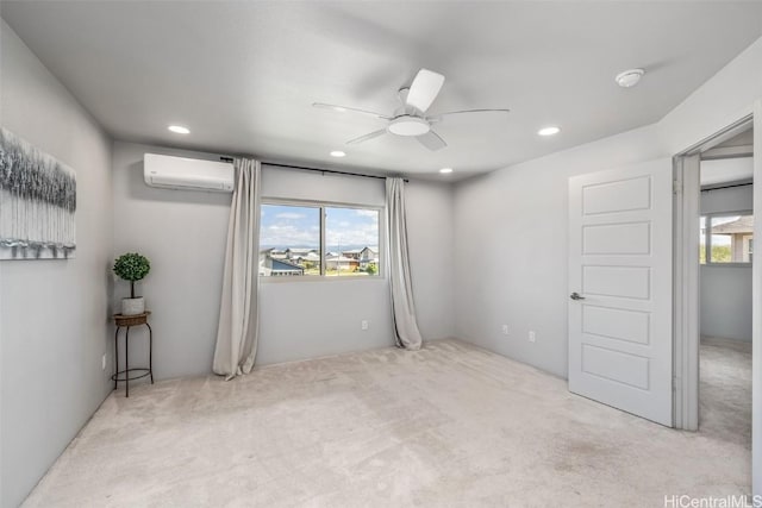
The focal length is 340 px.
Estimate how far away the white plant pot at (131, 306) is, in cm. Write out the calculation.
Edge pixels: (121, 306), (145, 306)
Real size ≈ 21.7 cm
Size in pixels = 145 - 121 = 24 px
Distance = focal length * real size / size in pixels = 340 * 21.7 / 24 = 307.4 cm
